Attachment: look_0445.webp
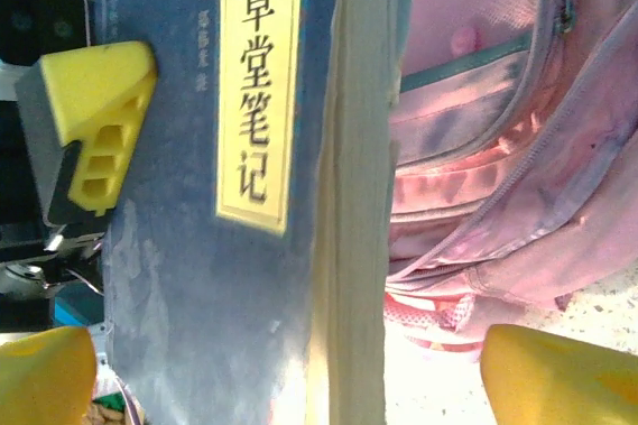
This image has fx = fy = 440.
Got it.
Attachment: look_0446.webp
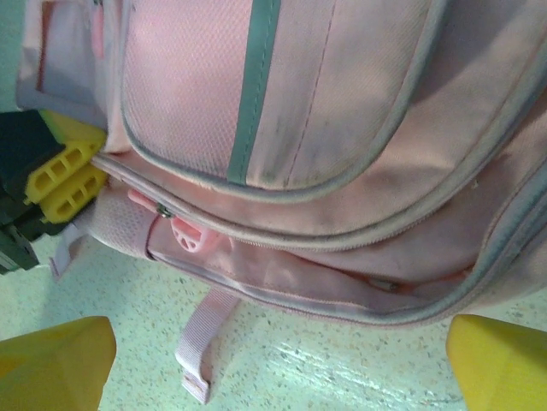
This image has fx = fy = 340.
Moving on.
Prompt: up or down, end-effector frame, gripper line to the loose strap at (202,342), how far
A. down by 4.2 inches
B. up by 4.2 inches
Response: A

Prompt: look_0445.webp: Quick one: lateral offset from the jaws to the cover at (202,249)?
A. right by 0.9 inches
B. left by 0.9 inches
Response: B

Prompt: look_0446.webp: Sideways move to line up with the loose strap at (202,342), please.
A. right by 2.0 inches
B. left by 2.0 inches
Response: B

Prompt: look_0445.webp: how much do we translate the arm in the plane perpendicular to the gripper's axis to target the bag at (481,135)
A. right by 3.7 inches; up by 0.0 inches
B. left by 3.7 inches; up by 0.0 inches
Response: A

